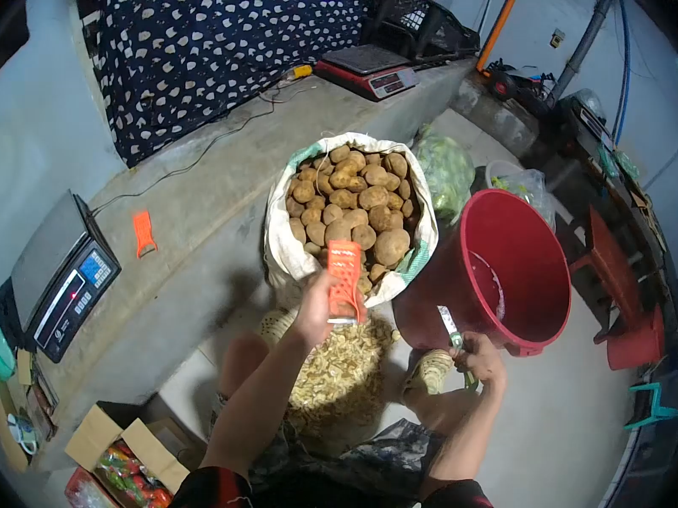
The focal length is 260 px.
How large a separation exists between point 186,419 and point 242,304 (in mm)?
502

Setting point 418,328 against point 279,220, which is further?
point 418,328

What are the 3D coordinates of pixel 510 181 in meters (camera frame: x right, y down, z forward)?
(0.988, -0.413, 1.212)

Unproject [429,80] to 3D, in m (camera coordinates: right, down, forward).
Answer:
(0.466, -0.878, 1.044)

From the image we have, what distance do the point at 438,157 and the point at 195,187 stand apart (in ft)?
3.25

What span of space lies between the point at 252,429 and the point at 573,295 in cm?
164.1

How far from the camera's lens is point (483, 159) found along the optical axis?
1.49 m

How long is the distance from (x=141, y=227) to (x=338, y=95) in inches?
30.99

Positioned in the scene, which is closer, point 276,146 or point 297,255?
point 297,255

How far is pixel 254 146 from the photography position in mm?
657

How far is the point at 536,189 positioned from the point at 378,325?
3.969 feet

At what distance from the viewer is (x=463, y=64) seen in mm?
1396

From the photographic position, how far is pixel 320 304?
0.35 metres

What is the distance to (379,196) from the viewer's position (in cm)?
56.8

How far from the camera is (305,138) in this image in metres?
0.69

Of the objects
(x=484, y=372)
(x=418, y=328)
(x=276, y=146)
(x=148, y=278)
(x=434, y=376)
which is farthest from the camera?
(x=418, y=328)

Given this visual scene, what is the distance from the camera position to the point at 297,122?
72.3 centimetres

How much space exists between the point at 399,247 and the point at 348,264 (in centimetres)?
14.5

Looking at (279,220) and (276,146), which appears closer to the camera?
(279,220)

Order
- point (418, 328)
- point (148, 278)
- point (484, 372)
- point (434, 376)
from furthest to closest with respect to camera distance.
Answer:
point (418, 328) > point (434, 376) > point (148, 278) > point (484, 372)

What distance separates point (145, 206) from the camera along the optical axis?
0.53 meters

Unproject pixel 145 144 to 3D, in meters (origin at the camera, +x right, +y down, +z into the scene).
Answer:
(-0.574, -0.325, 0.562)

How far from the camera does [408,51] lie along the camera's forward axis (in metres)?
0.87
